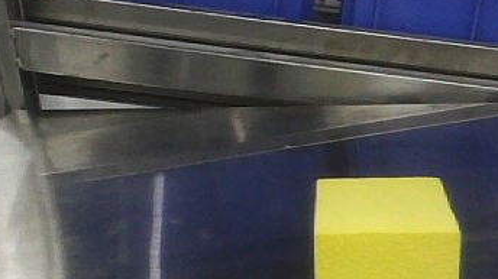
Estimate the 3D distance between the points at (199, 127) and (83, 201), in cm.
23.3
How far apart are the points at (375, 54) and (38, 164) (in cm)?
34.9
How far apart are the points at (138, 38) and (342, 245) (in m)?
0.48
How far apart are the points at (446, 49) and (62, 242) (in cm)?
45.4
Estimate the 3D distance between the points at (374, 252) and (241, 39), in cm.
45.8
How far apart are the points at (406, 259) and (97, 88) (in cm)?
54.9
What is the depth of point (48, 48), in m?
0.66
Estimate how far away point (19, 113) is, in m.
0.68
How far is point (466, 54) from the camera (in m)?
0.70
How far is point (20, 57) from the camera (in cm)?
66.0
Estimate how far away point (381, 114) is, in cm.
68.4
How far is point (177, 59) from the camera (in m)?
0.66
